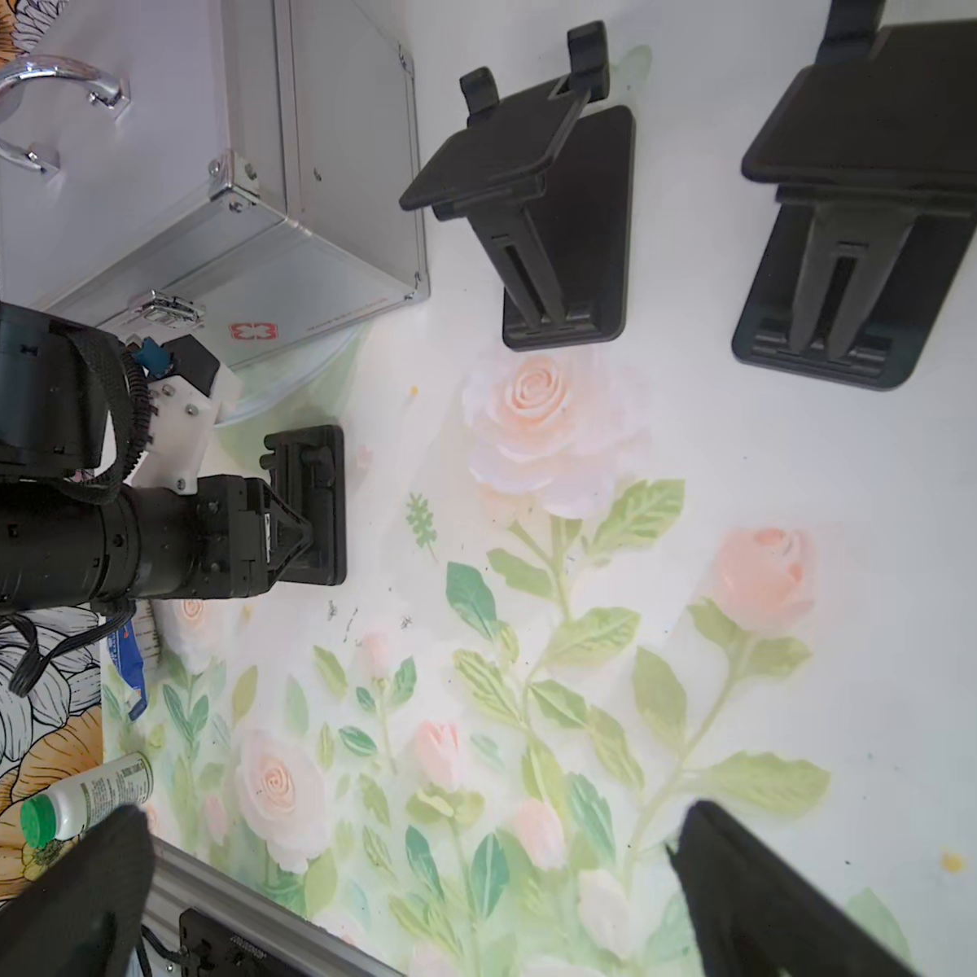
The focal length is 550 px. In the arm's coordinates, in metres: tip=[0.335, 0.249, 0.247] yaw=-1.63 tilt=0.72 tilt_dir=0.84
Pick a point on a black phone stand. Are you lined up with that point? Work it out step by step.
Black phone stand: at (538, 188)
Where the gripper would land if lowered straight down: (672, 600)
Error right in the picture ≈ -0.035 m
Error up in the picture ≈ 0.165 m
Picture right, in the arm's axes = (cos(yaw), sin(yaw)) = (cos(-1.63), sin(-1.63)) = (-0.059, -0.998)
Picture up, in the arm's axes = (-sin(yaw), cos(yaw)) = (0.998, -0.059)
Move = error right · picture right + error up · picture up = -0.035 · (-0.059, -0.998) + 0.165 · (0.998, -0.059) = (0.167, 0.025) m
New position = tip + move = (0.335, 0.249) + (0.167, 0.025) = (0.502, 0.274) m
Distance to move = √(0.167² + 0.025²) = 0.169 m
Lined up (within 0.02 m)? 0.169 ≥ 0.02, so no
